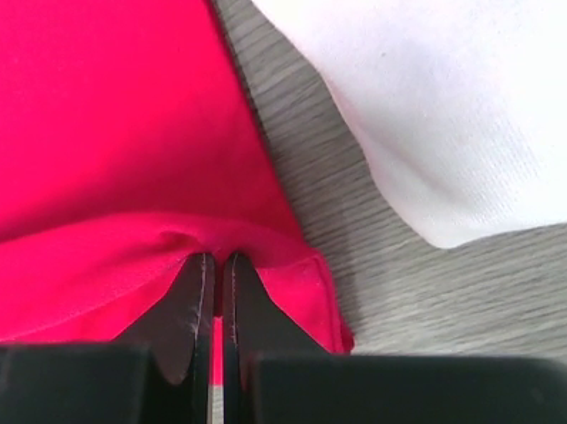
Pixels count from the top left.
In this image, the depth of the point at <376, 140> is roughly 115 millimeters.
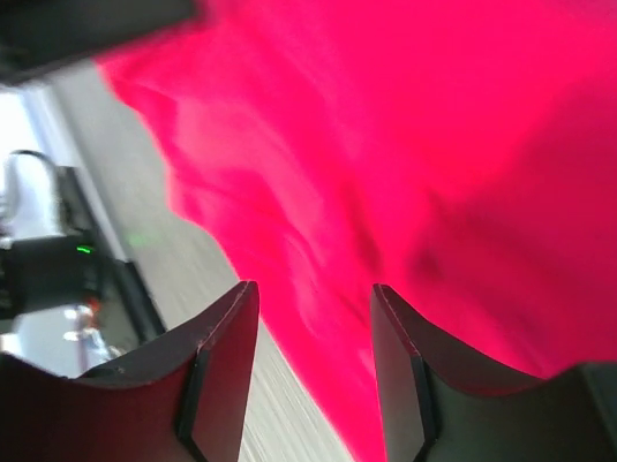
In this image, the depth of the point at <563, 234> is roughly 126 millimeters.
